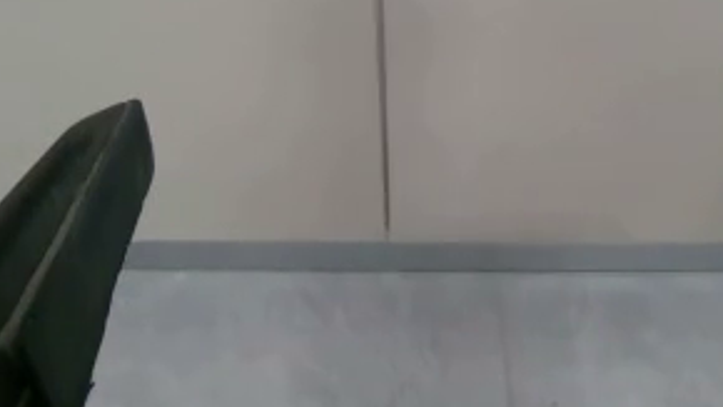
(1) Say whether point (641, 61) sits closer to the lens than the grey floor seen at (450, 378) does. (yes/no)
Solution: yes
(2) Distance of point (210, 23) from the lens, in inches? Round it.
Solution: 26 inches
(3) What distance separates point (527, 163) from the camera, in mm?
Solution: 751 millimeters
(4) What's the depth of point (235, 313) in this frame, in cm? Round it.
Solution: 92 centimeters
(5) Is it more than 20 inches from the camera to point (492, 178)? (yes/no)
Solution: yes
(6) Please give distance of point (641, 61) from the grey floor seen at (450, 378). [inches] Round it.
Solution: 15 inches
